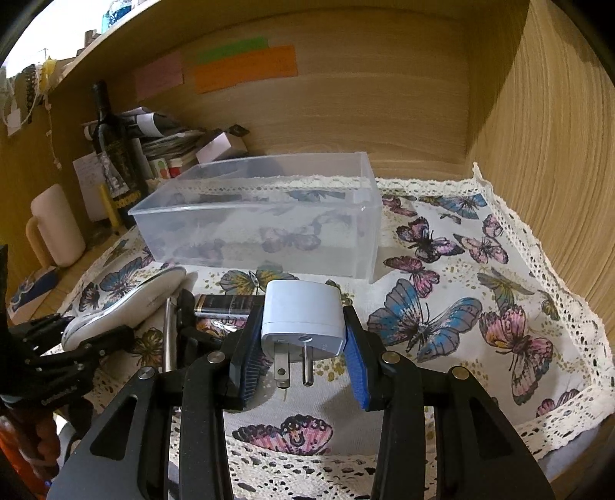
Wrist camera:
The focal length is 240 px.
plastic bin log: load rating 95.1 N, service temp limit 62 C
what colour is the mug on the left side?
The mug is a pale pinkish cream.

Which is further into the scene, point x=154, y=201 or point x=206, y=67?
Point x=206, y=67.

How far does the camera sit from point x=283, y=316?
Looks like 10cm.

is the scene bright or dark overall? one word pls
Bright

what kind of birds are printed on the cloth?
They aren't birds, the cloth is printed with butterflies.

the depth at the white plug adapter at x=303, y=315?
It's roughly 10cm from the lens.

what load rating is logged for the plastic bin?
The logged load rating is 95.1 N.

